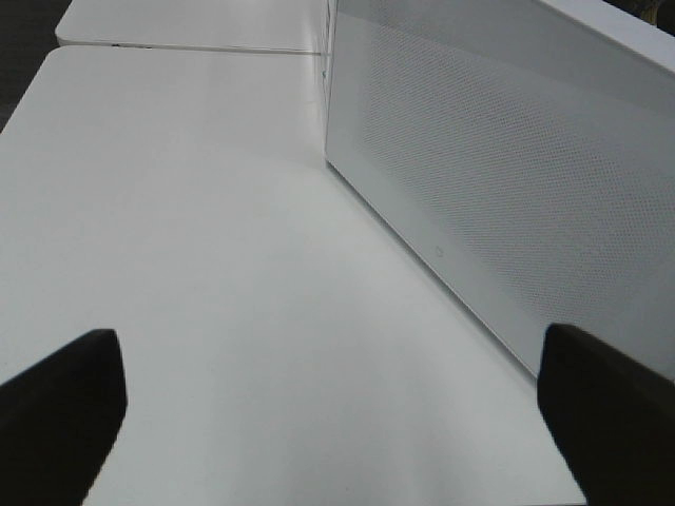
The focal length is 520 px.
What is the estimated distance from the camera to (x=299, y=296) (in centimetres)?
42.8

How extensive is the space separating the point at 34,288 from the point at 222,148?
22.3 cm

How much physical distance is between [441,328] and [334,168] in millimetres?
207

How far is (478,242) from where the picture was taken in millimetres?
381

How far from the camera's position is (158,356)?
386 mm

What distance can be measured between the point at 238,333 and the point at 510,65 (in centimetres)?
26.7

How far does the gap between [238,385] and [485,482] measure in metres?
0.177

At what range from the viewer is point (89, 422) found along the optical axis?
0.104 meters

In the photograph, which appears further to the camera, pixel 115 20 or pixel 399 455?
pixel 115 20

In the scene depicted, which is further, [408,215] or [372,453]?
[408,215]

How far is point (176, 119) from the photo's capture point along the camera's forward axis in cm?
58.3

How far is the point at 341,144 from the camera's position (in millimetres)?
502

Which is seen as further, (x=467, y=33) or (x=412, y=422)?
(x=412, y=422)

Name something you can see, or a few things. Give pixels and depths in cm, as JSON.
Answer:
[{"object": "white perforated microwave panel", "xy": [506, 169], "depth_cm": 33.1}]

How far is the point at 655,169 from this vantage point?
0.249 metres

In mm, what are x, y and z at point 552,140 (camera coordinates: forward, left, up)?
(294, -121, 50)

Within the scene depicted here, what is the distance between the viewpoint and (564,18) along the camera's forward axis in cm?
26.1

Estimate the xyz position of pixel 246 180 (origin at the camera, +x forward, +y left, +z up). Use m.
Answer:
(0.521, 0.089, 0.049)
